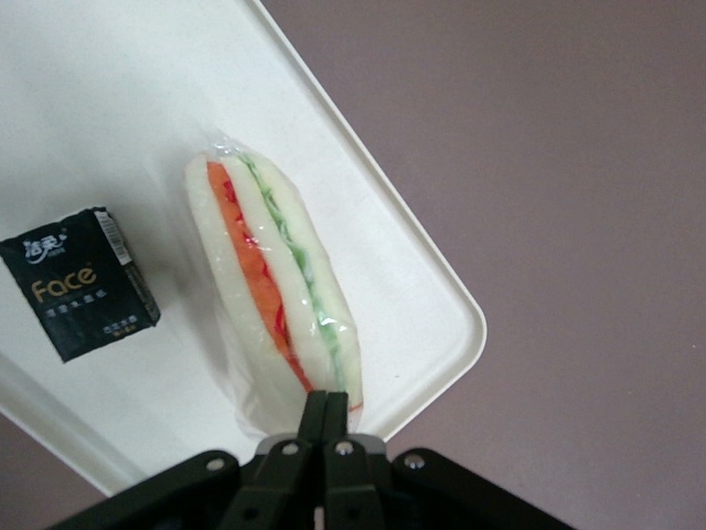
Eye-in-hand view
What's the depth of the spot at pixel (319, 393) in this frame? 14.7 centimeters
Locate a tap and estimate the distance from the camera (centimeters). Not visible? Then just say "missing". missing
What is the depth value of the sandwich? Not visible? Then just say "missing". 16.4 centimeters
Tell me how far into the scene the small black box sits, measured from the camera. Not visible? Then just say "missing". 21.5 centimeters
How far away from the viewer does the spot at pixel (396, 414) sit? 32.2 centimeters
